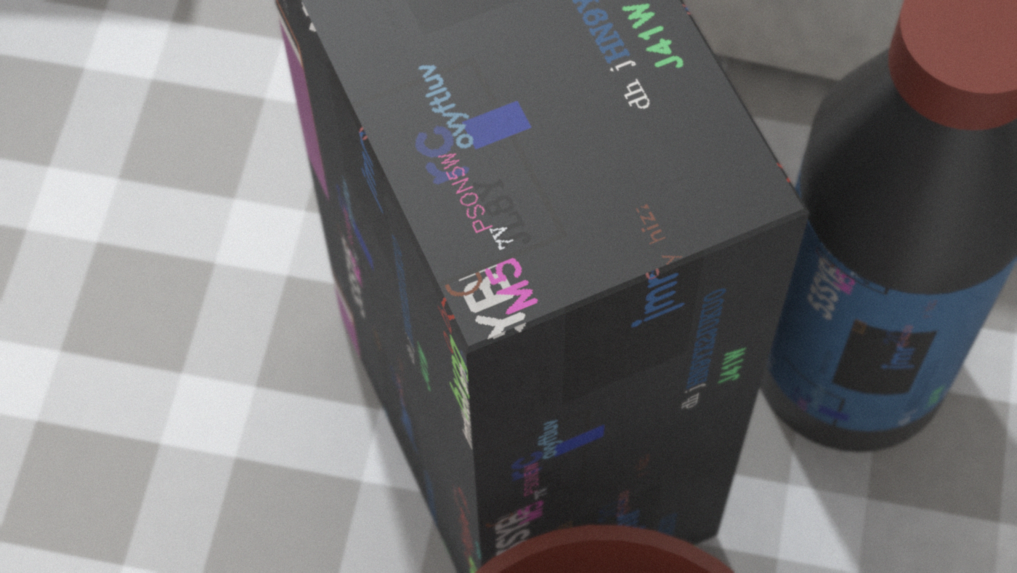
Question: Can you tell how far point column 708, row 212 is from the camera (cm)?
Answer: 31.2 centimetres

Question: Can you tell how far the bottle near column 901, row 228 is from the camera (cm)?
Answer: 37.5 centimetres

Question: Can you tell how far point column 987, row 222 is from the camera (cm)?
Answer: 37.3 centimetres

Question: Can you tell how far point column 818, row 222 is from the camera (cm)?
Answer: 39.4 centimetres

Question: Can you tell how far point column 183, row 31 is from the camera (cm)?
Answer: 53.4 centimetres

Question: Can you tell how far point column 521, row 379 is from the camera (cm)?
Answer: 32.2 centimetres

